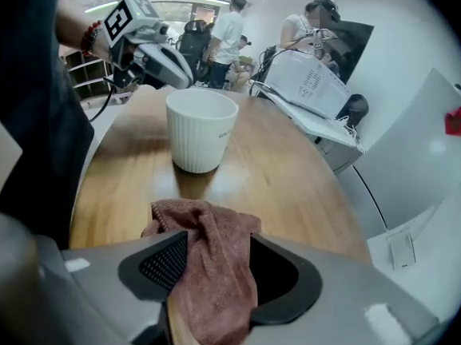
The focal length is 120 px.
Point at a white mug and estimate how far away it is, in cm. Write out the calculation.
Position in the image: (206, 137)
Opposite edges: (168, 130), (231, 130)
Size in the image = 231 - 168 = 63 px
Real size ~ 8.2 cm
Depth = focal length * real size / size in the image = 120 * 8.2 / 63 = 15.6 cm
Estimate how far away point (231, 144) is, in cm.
25.3
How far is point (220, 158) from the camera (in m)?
0.192
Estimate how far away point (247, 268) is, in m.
0.122
